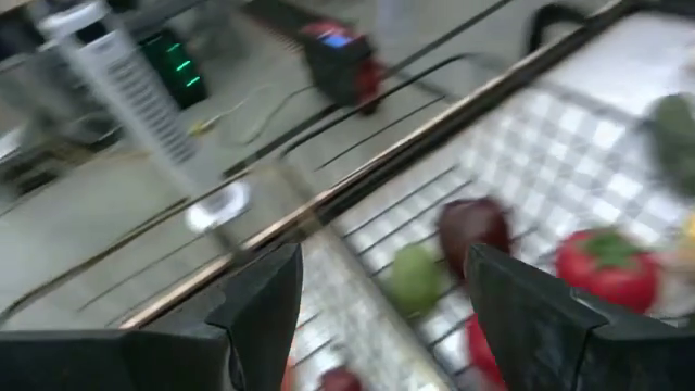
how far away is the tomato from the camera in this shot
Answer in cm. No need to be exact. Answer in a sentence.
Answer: The camera sees the tomato at a depth of 24 cm.
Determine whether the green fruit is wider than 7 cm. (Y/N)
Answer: N
